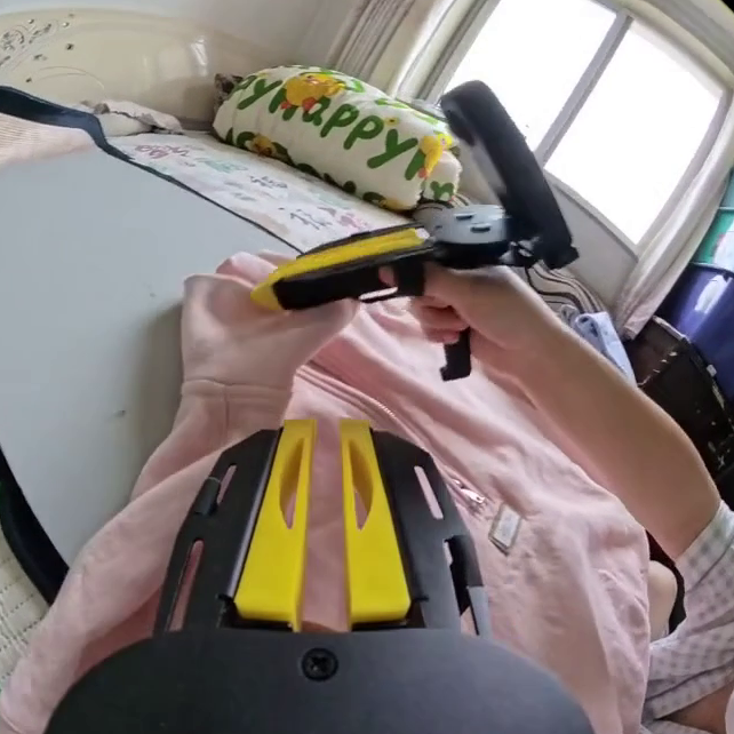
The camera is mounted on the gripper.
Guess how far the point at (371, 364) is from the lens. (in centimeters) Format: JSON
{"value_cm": 32.6}
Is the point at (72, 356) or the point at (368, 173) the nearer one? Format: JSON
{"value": "point at (72, 356)"}
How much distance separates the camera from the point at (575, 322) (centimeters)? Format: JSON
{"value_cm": 86.3}
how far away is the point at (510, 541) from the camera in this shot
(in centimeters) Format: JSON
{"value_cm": 25.2}
